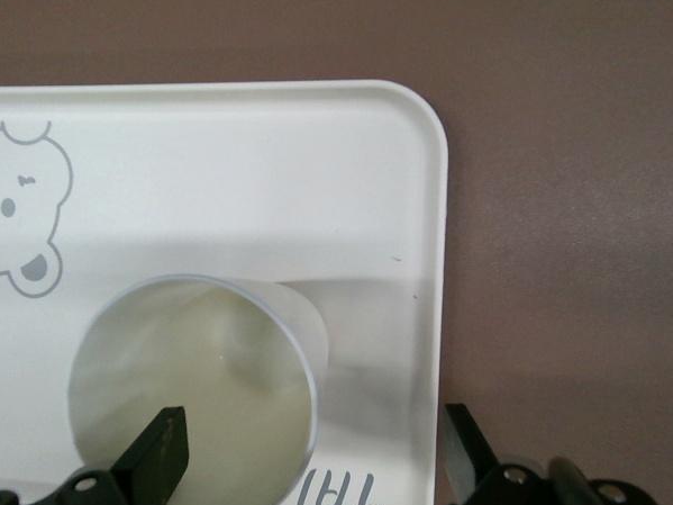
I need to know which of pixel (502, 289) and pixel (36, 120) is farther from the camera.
Pixel (36, 120).
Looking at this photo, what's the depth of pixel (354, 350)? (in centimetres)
About 20.1 centimetres.
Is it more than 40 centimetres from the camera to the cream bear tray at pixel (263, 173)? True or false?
False.
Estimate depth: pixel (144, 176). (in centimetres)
About 21.5 centimetres.
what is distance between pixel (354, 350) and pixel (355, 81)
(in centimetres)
About 12.0 centimetres.
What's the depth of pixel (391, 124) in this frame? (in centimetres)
About 19.6 centimetres.
